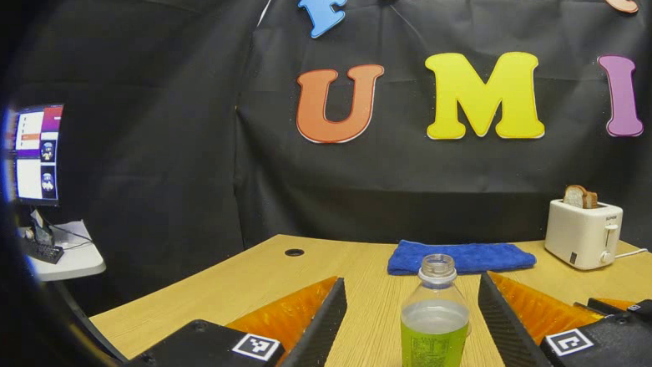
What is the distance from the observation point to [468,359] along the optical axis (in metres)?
0.22

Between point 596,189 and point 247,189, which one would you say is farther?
point 247,189

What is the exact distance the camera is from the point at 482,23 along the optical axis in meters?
0.55

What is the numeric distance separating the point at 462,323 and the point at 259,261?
0.53m

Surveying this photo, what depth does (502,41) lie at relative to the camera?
1.742 ft

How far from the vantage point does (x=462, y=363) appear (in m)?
0.21

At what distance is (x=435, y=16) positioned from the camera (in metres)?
0.61

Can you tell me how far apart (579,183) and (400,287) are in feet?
1.91

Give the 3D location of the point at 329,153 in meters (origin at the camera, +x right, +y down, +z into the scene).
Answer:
(0.008, -0.097, 0.766)

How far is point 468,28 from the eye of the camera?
568 millimetres

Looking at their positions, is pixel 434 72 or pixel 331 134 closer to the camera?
pixel 434 72

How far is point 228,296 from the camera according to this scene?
0.43 meters

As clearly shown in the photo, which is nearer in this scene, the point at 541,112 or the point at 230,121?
the point at 541,112

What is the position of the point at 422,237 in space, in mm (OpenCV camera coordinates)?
(248, 168, 662)

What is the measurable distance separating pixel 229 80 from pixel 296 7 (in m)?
0.44

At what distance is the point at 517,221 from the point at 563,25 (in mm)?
739

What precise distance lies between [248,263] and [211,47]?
0.85m

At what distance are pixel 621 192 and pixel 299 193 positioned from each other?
39.00 inches

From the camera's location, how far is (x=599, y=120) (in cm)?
41.9

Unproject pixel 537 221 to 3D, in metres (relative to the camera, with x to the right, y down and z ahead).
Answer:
(0.543, 0.125, 0.534)

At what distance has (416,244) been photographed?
0.62 m
